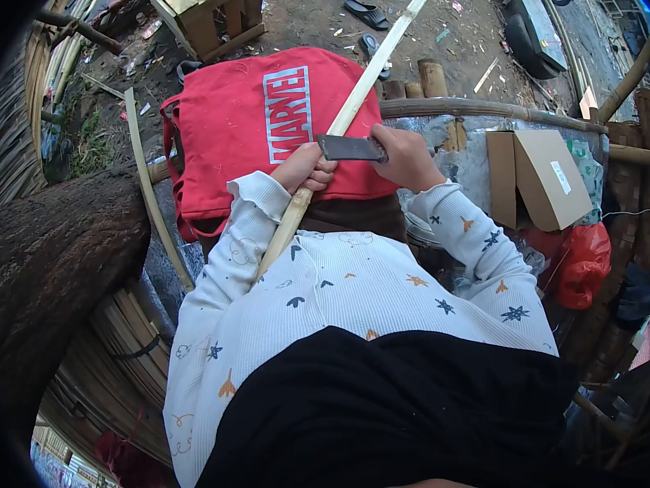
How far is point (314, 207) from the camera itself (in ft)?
1.30

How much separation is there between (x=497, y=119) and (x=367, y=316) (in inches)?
26.10

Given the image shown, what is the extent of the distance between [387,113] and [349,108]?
0.506 feet

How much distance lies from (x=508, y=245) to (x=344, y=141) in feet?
0.95

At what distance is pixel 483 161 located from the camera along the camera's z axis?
54.2cm

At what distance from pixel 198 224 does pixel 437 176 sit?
0.40 meters

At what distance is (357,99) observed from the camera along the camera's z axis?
0.37m

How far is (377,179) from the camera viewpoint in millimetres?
390

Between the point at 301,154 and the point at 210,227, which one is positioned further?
the point at 210,227

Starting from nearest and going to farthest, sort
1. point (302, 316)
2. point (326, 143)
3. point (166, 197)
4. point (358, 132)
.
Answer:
point (302, 316), point (326, 143), point (358, 132), point (166, 197)

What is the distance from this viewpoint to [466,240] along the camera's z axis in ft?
1.10

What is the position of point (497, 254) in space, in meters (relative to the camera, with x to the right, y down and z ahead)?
(0.258, 0.016, 0.311)

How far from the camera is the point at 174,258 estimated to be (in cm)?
51.2

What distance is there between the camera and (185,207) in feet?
1.14

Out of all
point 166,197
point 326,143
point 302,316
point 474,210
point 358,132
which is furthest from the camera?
point 166,197

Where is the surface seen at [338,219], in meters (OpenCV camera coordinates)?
(0.021, -0.038, 0.391)

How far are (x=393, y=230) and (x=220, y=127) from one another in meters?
0.34

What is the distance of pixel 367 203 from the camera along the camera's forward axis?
40.1cm

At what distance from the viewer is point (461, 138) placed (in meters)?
0.52

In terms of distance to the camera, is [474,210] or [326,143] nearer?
[326,143]

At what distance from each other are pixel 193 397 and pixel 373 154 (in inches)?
13.19

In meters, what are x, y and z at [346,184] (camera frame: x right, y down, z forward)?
(0.032, -0.091, 0.379)
